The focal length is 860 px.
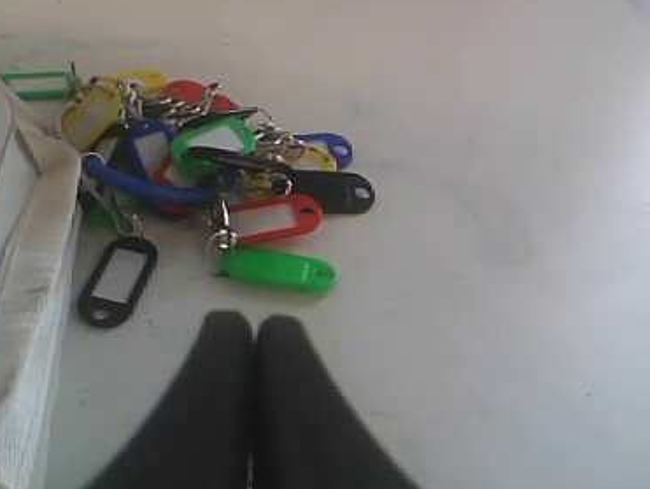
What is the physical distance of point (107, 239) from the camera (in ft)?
1.18

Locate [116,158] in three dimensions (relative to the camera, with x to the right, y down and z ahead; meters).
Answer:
(-0.091, -0.037, 0.368)

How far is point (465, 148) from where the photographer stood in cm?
44.4

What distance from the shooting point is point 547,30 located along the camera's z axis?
55.2 centimetres

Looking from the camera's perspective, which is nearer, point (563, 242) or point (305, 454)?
point (305, 454)

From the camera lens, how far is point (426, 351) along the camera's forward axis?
0.34 metres

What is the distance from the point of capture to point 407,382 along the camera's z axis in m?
0.33

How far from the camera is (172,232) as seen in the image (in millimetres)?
370

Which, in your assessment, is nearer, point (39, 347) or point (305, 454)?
point (305, 454)

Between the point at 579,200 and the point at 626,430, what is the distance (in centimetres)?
13.0

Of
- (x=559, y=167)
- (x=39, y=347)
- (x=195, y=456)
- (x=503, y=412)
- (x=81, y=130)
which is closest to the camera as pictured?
(x=195, y=456)

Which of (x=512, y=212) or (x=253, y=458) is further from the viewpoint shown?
(x=512, y=212)

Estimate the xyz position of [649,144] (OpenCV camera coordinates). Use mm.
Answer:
(169, -53, 466)

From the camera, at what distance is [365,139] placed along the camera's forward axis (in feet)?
1.44

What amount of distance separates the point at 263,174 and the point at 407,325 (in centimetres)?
9.0

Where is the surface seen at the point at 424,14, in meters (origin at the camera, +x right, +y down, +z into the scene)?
(0.064, -0.147, 0.550)

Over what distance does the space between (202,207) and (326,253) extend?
5.7cm

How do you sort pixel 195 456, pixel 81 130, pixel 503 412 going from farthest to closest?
pixel 81 130
pixel 503 412
pixel 195 456

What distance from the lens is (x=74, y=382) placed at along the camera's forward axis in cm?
30.7

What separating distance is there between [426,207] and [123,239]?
140mm

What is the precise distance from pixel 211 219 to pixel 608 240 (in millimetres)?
179

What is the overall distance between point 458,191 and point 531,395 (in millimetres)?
117

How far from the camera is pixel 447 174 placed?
42.6 cm
